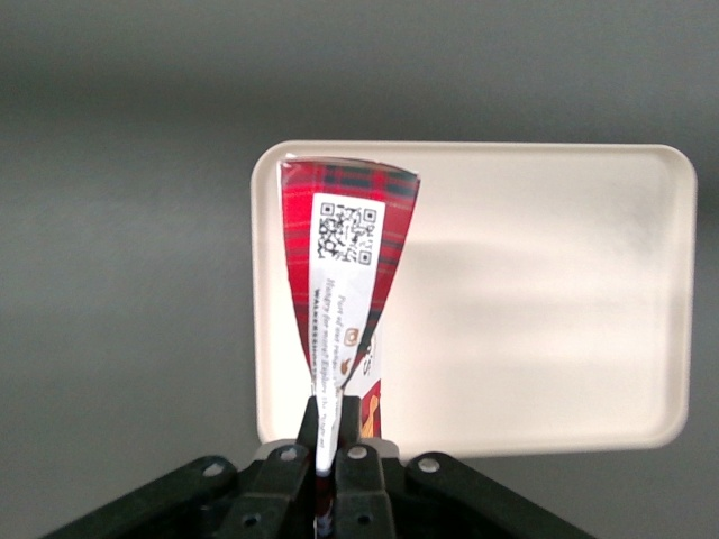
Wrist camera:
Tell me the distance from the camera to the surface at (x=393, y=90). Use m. 0.363
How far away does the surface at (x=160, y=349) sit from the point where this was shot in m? 0.365
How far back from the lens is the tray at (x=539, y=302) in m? 0.379
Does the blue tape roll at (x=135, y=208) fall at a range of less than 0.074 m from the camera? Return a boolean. blue tape roll not visible
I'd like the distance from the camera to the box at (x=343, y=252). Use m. 0.112
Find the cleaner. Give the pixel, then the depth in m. can't see any cleaner
